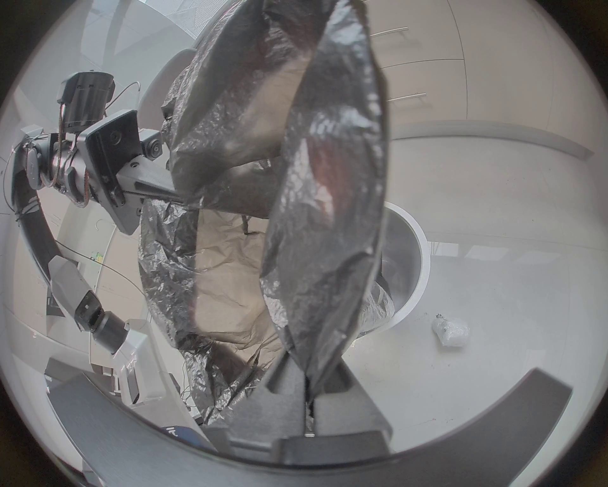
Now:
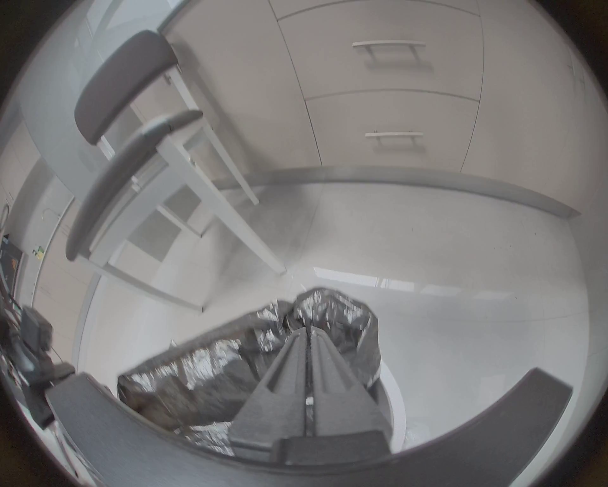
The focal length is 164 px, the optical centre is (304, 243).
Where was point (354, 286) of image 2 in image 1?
hidden
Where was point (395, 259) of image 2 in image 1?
[422, 194]
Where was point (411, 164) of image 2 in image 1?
[424, 118]
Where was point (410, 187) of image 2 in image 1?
[430, 139]
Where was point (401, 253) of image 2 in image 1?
[426, 188]
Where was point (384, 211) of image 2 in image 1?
[410, 160]
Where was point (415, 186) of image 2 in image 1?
[434, 137]
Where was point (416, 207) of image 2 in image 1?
[436, 153]
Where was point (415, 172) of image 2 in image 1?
[431, 125]
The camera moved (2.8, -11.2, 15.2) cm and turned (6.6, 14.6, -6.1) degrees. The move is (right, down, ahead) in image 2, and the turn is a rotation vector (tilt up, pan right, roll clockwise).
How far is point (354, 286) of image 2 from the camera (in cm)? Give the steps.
Match in image 1: hidden, so can't triangulate
Depth ≈ 40.3 cm
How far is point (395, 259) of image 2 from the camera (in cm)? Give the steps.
Match in image 1: (422, 194)
Lens distortion: too large to triangulate
Depth ≈ 40.5 cm
